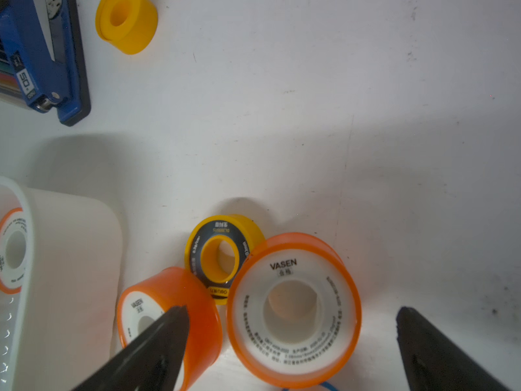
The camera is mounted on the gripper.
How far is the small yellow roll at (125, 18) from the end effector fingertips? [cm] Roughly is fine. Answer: 28
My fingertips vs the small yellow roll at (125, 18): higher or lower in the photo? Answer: lower
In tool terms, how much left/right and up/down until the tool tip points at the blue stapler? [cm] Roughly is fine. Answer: 22 left, 8 up
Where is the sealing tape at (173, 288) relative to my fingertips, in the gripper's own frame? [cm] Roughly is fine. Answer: 7 left, 2 down, 3 forward
